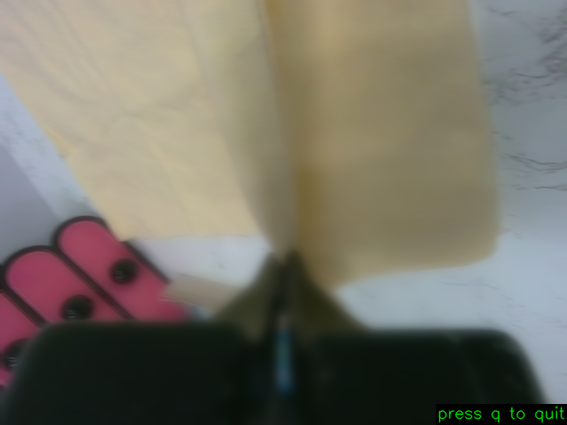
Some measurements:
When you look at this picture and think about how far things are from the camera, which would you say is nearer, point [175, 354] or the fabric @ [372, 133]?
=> point [175, 354]
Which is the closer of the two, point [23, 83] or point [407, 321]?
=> point [407, 321]
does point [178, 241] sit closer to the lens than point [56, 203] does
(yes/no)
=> Yes.
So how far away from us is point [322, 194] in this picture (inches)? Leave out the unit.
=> 6.9
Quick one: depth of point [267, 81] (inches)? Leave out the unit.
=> 6.0
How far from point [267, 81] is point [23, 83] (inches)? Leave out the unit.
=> 12.5
